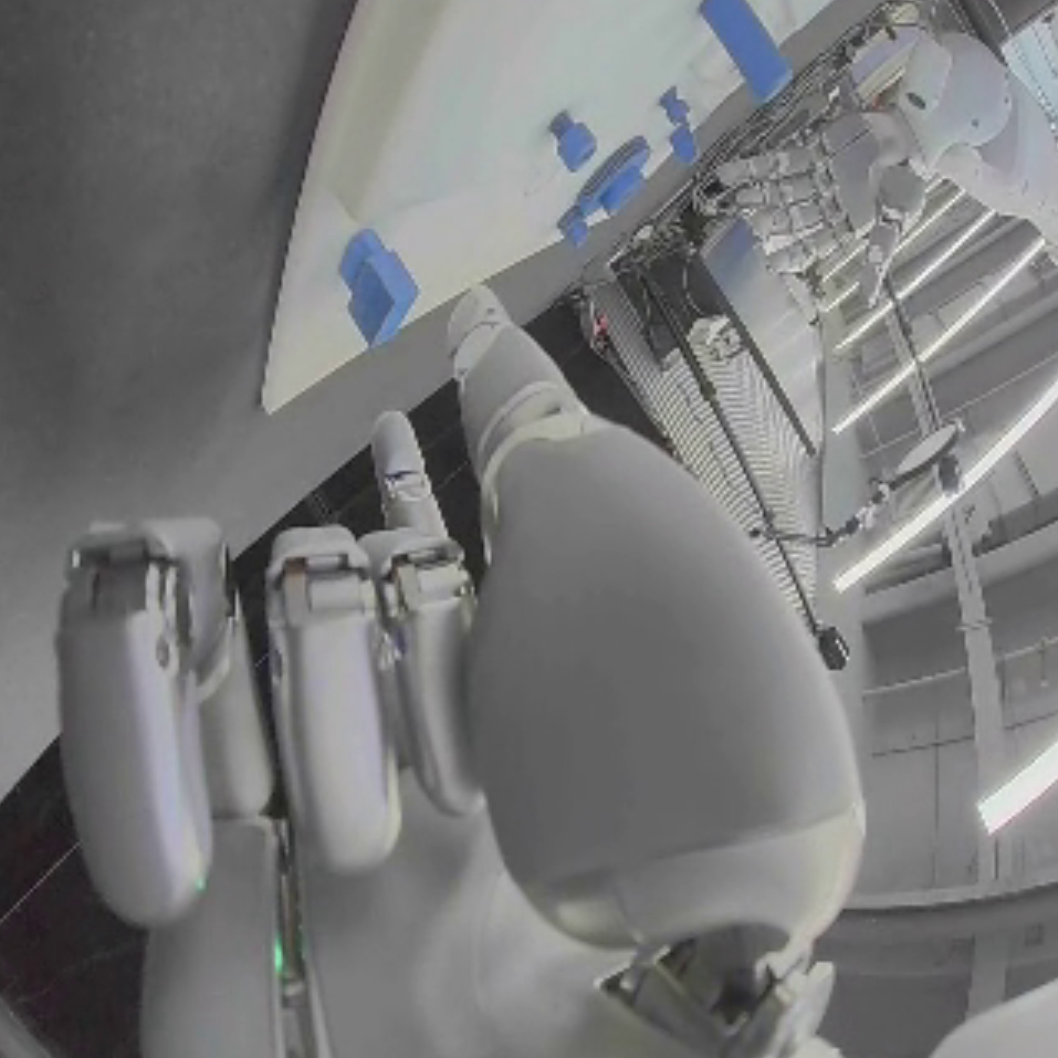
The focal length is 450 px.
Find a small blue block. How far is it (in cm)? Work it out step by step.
Location: (383, 290)
Endpoints: (349, 301), (406, 267)
Size in the image = √((406 − 349)² + (301 − 267)²) = 66 px
Physical size ≈ 2.1 cm
Distance from the camera = focal length × physical size / size in the image = 450 × 2.1 / 66 = 14.3 cm
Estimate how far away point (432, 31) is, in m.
0.066
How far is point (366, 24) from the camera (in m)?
0.069
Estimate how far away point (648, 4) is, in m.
0.100
